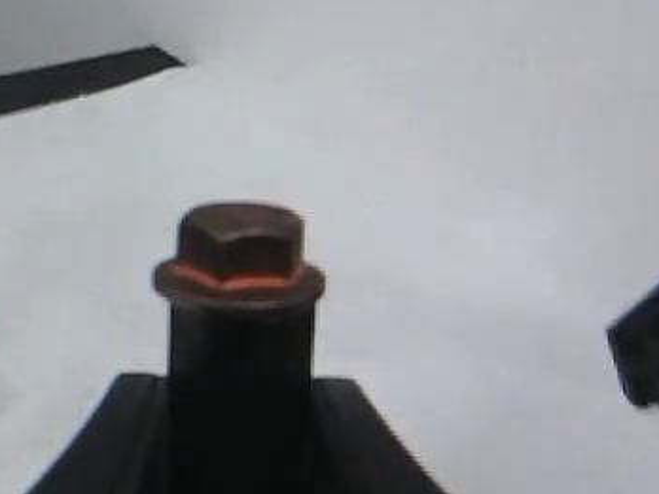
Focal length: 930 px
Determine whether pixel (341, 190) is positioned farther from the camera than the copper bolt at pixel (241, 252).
yes
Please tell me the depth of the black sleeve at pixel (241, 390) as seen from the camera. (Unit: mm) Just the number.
107
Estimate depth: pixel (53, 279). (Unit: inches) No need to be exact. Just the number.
21
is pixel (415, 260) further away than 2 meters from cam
no
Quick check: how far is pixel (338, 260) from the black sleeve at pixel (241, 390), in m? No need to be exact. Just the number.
0.57
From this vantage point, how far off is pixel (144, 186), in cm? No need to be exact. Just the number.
66
